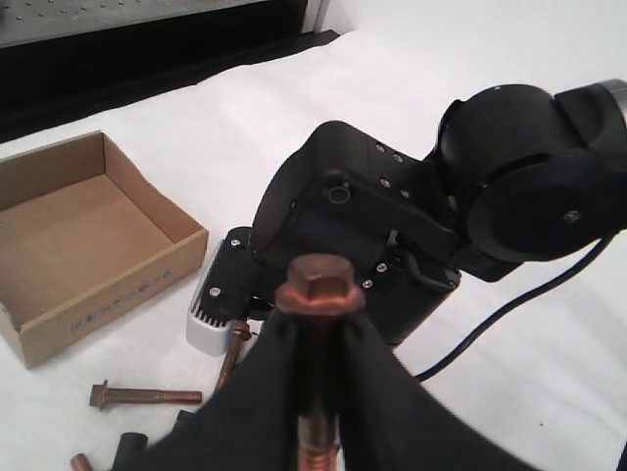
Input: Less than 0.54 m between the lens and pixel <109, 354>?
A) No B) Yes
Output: B
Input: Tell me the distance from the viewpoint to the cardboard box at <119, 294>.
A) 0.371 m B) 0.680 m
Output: A
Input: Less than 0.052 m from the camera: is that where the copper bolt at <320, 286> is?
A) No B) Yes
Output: A
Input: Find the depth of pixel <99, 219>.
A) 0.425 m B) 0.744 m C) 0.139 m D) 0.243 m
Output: A
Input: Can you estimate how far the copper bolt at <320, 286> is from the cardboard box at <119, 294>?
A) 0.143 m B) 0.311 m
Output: B
